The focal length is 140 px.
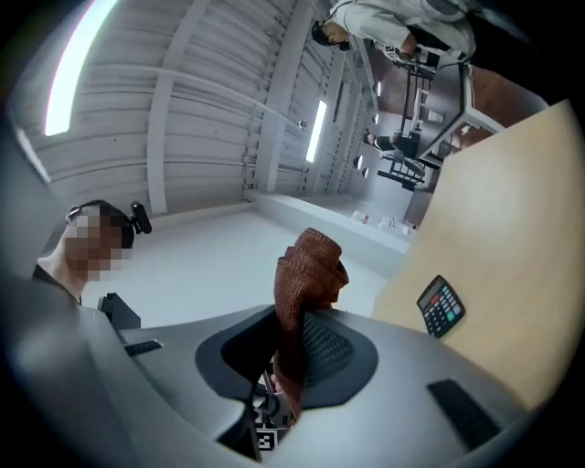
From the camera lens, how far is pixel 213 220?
146.2 centimetres

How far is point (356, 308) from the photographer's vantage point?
2.614 feet

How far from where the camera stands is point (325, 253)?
101 millimetres

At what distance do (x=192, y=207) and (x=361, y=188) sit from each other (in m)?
5.96

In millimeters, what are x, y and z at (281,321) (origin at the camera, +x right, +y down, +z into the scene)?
(-8, 66, 91)

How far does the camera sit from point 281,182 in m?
2.93

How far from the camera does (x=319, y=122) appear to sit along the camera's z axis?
6.977 feet

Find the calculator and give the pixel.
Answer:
(441,306)

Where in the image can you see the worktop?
(512, 228)

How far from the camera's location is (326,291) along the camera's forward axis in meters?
0.10

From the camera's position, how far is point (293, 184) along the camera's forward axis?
3.32m

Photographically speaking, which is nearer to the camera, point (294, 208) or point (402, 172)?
point (294, 208)

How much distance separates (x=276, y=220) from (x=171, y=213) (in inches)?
49.17

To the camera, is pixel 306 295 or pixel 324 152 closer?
pixel 306 295

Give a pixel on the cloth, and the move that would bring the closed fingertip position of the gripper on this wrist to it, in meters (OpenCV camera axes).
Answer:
(309, 271), offset (0.019, -0.025, -0.009)

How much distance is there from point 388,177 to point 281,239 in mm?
3851

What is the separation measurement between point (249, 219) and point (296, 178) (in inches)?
82.45

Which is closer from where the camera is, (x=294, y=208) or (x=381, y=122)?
(x=294, y=208)

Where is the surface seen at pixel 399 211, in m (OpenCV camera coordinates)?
(4.214, -0.814, 4.597)

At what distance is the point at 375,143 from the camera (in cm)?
197.9
